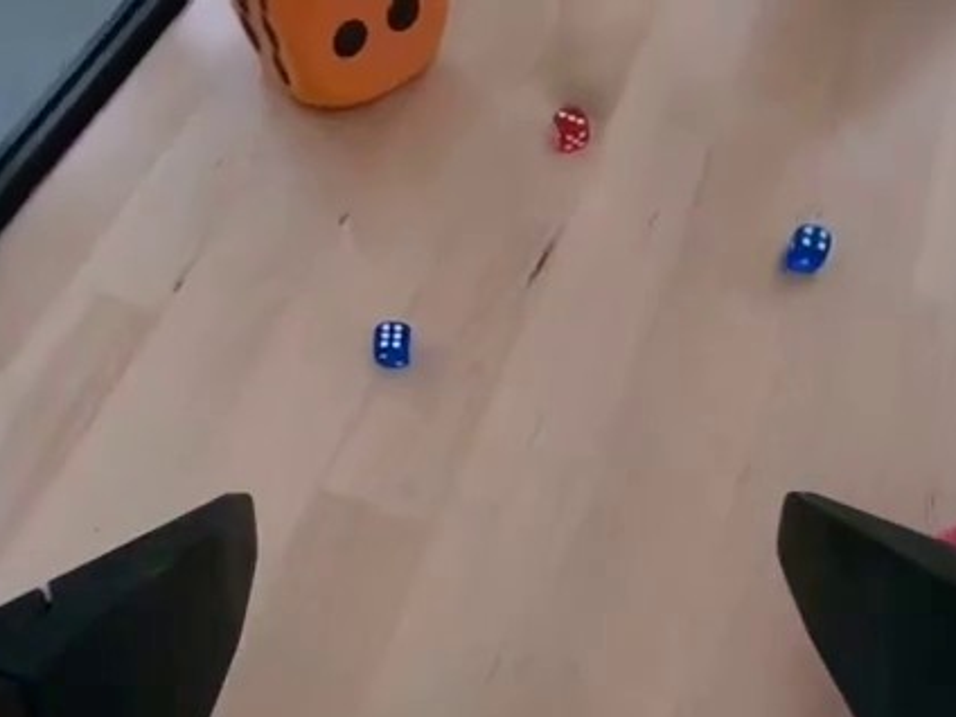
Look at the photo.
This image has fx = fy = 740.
Query: If a robot mixed up left and right and fetched what it thought was the left one of the red die at x=569, y=120 and the orange die at x=343, y=48 in this image, which would it bring, the red die at x=569, y=120 or the orange die at x=343, y=48?
Result: the red die
Query: Viewing this photo on a small screen that starts at the top and scrolls down, which of the small blue die at x=395, y=334 or the red die at x=569, y=120 comes into view first?
Result: the red die
Query: If a push sent the red die at x=569, y=120 sliding toward the small blue die at x=395, y=334, which direction would it head from the camera's viewpoint, left or right?
Result: left
